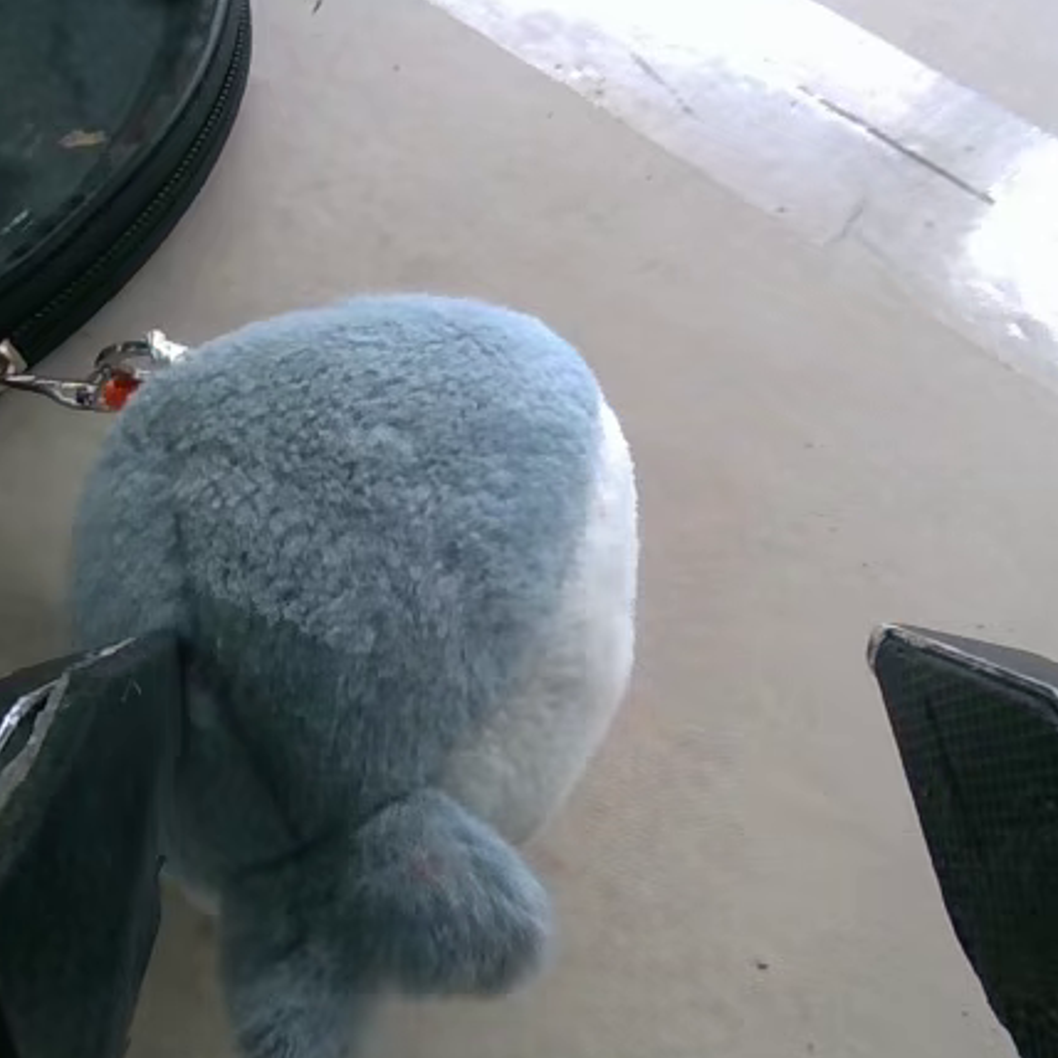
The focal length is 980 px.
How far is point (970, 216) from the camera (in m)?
0.181
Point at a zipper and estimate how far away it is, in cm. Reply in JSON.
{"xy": [100, 268], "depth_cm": 17.3}
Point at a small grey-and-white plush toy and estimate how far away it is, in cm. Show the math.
Position in the image: (369, 503)
Endpoints: (267, 321), (518, 980)
Size in the image = √((518 − 267)² + (980 − 321)²) = 705 px
True size ≈ 7.2 cm
Depth = focal length × true size ÷ size in the image = 980 × 7.2 ÷ 705 = 10.0 cm
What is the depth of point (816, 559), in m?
0.155
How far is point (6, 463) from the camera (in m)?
0.160
